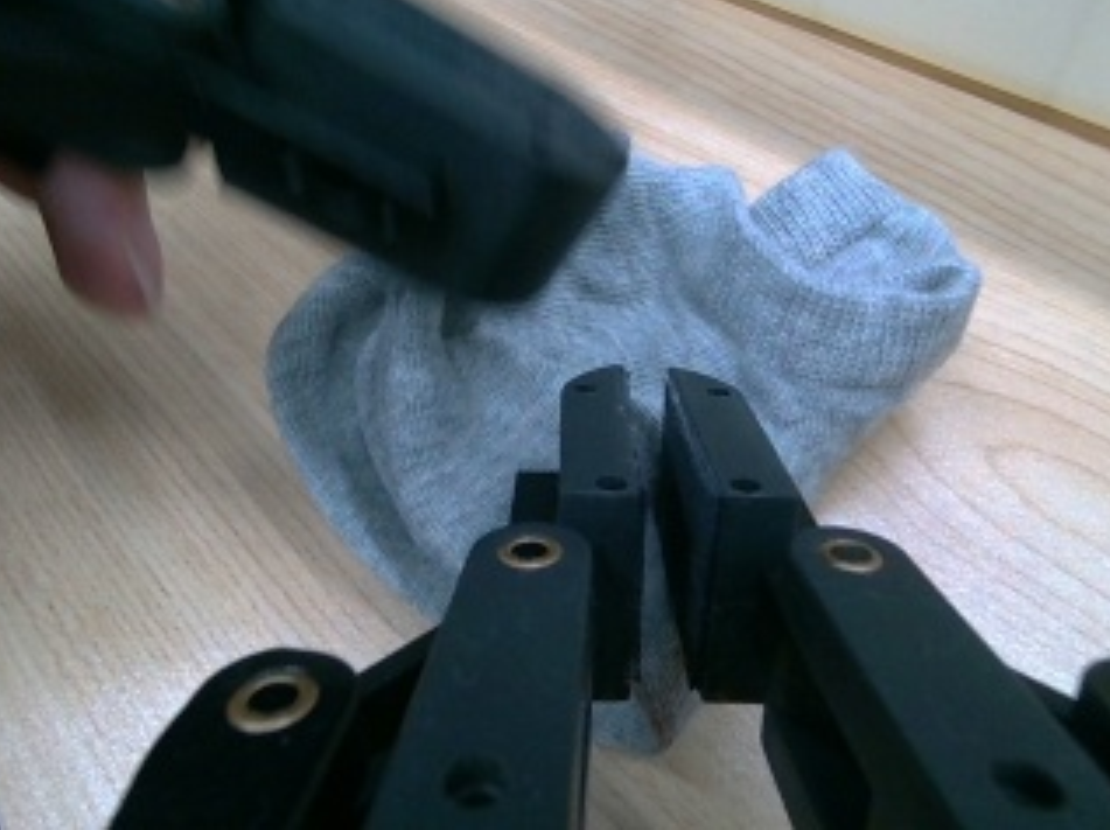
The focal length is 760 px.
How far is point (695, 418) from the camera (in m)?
0.084
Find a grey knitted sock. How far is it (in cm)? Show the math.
Pixel: (796, 295)
Opposite edges: (298, 459), (956, 254)
Span in the image = sqrt((956 - 298)**2 + (459 - 254)**2) = 689 px
Actual span ~ 9.2 cm
Distance from the camera = focal length * actual span / span in the image = 760 * 9.2 / 689 = 10.1 cm
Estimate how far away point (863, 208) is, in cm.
9.9
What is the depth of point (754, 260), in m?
0.096
